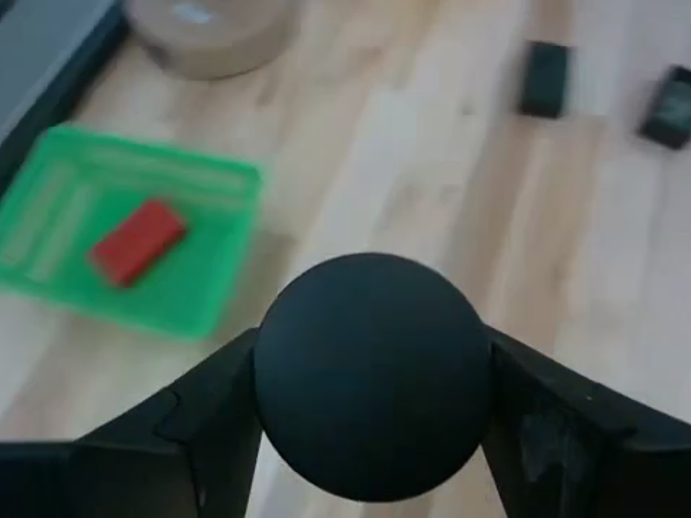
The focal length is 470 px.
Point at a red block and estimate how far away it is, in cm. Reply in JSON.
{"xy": [138, 239], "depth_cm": 31.4}
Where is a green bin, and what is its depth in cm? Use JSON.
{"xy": [52, 232], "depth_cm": 31.4}
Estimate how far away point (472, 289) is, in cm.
30.6
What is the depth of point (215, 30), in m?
0.365
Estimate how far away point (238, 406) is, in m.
0.078
